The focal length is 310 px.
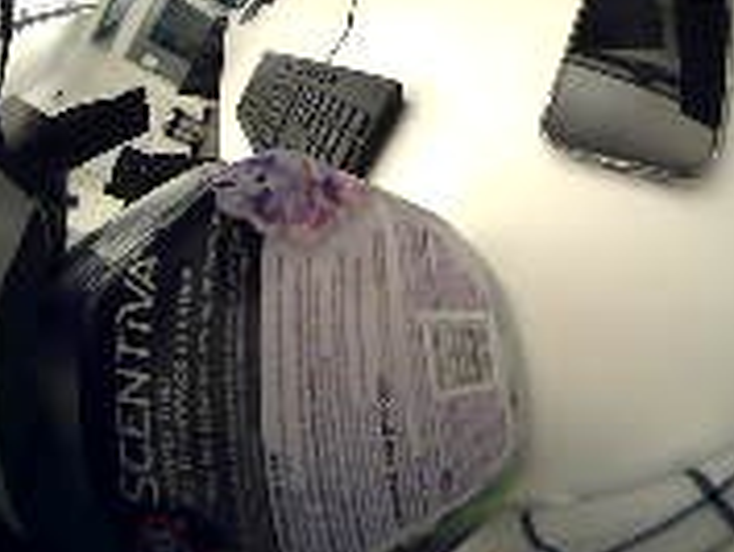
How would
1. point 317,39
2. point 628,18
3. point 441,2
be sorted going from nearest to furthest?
point 628,18, point 441,2, point 317,39

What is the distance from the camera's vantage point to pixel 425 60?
15.8cm

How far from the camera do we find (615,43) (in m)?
0.075

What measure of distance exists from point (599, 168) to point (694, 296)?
0.192 ft

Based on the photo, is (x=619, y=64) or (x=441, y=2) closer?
(x=619, y=64)

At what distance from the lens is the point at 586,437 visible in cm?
9.1

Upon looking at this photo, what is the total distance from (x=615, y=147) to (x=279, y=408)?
4.94 inches

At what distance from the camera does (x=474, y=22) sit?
132 millimetres

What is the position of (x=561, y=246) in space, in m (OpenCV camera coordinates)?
(0.071, -0.007, 0.102)

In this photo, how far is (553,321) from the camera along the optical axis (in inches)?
4.08

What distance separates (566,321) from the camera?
10.0 cm

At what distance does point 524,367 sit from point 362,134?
140mm

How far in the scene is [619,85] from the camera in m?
0.077

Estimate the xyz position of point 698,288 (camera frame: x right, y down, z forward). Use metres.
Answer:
(0.101, 0.014, 0.066)

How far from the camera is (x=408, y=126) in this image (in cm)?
16.3

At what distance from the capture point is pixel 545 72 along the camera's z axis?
0.102 meters

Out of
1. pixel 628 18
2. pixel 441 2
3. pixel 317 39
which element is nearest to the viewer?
pixel 628 18

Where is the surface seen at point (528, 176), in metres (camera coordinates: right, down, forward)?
(0.066, -0.038, 0.112)

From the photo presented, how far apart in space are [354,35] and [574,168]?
23.0 cm

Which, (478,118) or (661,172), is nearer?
(661,172)

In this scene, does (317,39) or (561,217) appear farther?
(317,39)

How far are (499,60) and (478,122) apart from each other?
0.121 feet
